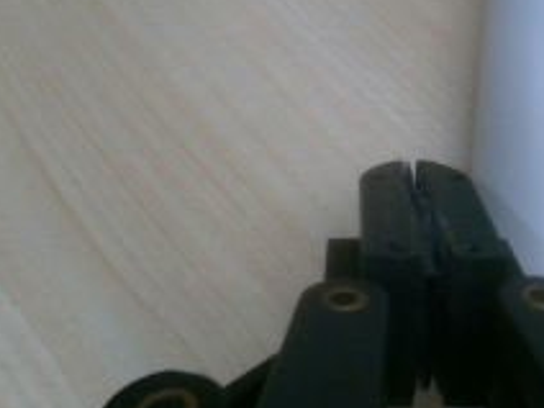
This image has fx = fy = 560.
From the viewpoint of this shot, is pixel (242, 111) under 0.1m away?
no

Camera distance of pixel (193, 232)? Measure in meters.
0.131m, roughly.

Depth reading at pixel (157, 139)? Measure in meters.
Pixel (157, 139) sits about 0.138m away.

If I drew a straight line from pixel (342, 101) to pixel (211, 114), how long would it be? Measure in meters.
approx 0.032m

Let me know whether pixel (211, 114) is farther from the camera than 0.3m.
no

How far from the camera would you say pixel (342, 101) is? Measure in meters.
Around 0.134m.

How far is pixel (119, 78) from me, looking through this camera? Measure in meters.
Approximately 0.144m.

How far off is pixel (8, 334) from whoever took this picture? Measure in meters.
0.131m from the camera.

